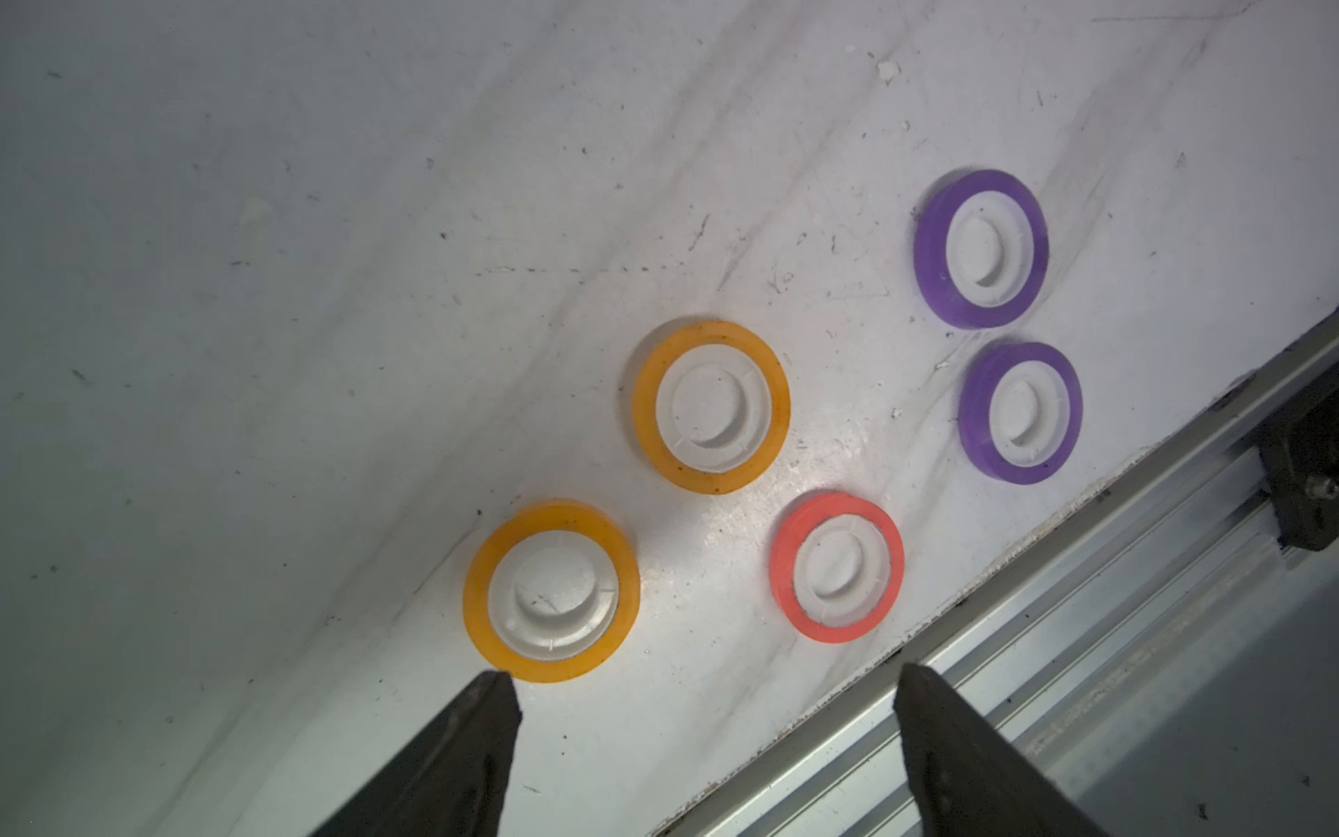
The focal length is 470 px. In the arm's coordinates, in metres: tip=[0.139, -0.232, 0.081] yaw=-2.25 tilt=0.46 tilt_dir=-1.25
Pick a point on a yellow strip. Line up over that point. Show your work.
Yellow strip: at (560, 515)
Where the gripper would land: (638, 565)
Offset right in the picture ≈ -0.024 m
Offset up in the picture ≈ 0.018 m
Picture right, in the arm's axes = (cos(yaw), sin(yaw)) = (cos(-2.25), sin(-2.25)) = (-0.628, -0.778)
Picture up, in the arm's axes = (-sin(yaw), cos(yaw)) = (0.778, -0.628)
Move = offset right × picture right + offset up × picture up = -0.024 × (-0.628, -0.778) + 0.018 × (0.778, -0.628) = (0.029, 0.007) m
New position = tip + move = (0.139, -0.232) + (0.029, 0.007) = (0.168, -0.225) m
Length of the move = √(0.029² + 0.007²) = 0.030 m
Lined up before moving (within 0.02 m)? 0.030 ≥ 0.02, so no
